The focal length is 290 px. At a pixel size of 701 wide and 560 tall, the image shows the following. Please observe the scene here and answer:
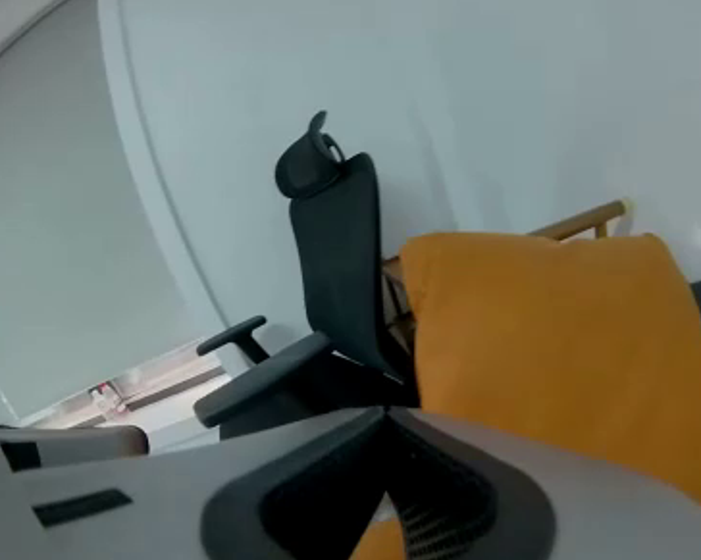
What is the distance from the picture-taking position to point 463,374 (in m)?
0.227

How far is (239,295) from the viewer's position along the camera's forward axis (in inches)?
39.53

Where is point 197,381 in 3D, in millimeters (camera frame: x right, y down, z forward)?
(-747, 490, 1317)

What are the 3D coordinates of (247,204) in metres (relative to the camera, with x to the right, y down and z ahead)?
(-0.346, -0.247, 0.939)

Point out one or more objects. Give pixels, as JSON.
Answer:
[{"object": "pillow", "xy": [567, 337]}]

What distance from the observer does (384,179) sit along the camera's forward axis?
3.144 feet

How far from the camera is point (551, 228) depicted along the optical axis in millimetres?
356

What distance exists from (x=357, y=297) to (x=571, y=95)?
613 mm

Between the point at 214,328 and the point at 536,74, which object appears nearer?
the point at 536,74

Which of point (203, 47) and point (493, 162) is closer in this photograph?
point (493, 162)

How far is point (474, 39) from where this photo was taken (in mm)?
530

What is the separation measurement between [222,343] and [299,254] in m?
0.369

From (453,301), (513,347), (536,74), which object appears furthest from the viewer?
(536,74)

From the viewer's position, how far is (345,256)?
0.693 meters

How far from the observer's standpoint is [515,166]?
0.617 m

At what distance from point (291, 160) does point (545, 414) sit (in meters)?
0.824

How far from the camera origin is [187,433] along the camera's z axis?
1.083m

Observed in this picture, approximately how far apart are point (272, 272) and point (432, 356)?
0.821 m
